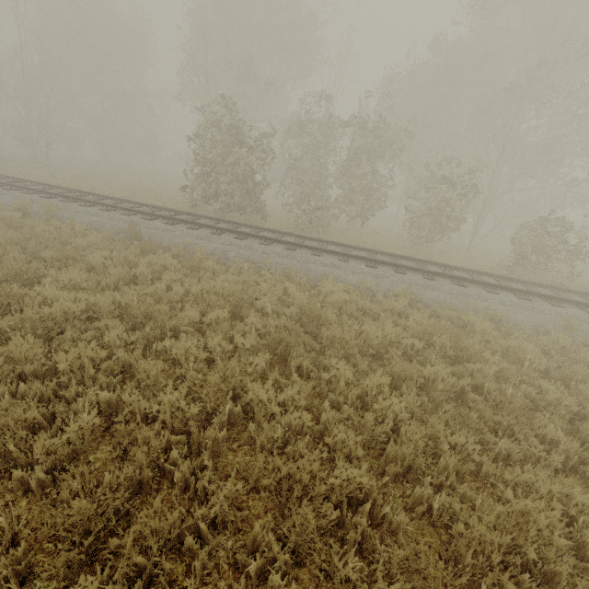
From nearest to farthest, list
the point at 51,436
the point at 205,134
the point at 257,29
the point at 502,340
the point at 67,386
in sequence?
the point at 51,436
the point at 67,386
the point at 502,340
the point at 205,134
the point at 257,29

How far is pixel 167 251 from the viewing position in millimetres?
9594

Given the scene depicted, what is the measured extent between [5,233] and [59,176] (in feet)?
53.9

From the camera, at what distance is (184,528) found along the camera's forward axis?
9.27 feet

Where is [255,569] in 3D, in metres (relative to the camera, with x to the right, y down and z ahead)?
(-0.35, 2.45, 2.63)

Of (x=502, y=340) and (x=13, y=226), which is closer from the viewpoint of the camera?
(x=502, y=340)

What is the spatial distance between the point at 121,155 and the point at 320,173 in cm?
2985

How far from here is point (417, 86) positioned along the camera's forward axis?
22281 mm

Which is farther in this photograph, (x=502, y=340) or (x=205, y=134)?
(x=205, y=134)

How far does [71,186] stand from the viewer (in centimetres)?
1730

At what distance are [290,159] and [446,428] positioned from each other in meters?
18.6

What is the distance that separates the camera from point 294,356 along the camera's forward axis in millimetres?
5414

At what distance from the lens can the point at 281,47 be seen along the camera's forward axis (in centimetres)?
2419

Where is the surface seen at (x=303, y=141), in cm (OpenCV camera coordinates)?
(49, -867, 1667)

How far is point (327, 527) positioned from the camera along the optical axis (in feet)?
10.3

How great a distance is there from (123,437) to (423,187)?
17.2 m

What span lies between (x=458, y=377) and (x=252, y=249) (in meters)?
7.44

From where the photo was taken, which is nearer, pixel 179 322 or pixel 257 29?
pixel 179 322

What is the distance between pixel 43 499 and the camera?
2758 mm

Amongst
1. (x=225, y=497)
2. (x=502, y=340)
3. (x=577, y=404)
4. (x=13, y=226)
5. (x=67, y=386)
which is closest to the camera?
(x=225, y=497)
